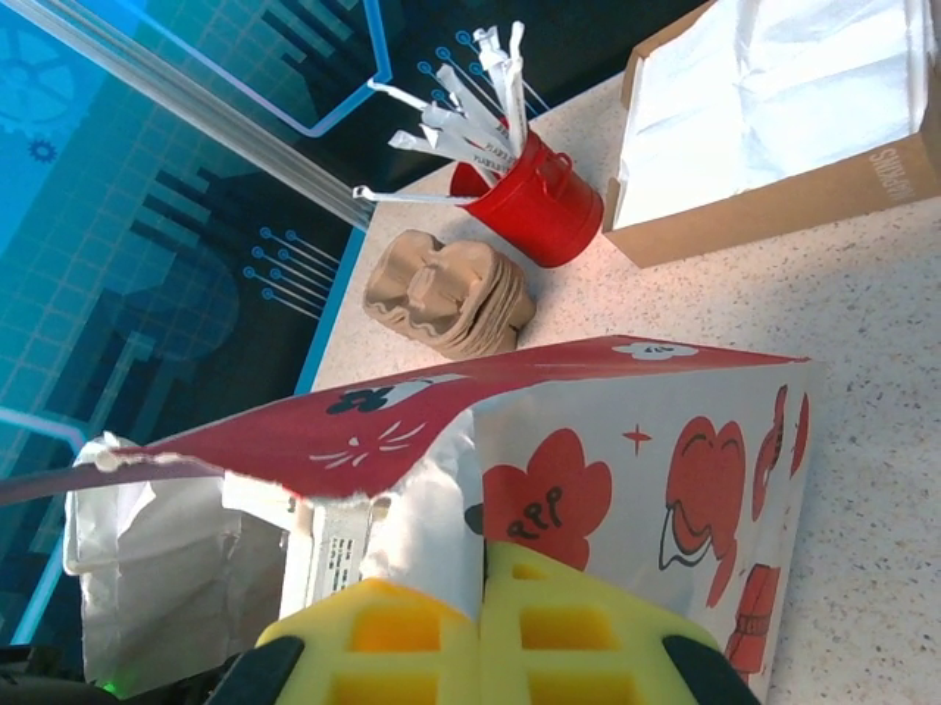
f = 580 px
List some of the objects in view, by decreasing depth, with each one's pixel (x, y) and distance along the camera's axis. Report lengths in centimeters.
1. white paper sheet: [755, 94]; 41.1 cm
2. cardboard box: [888, 175]; 33.3 cm

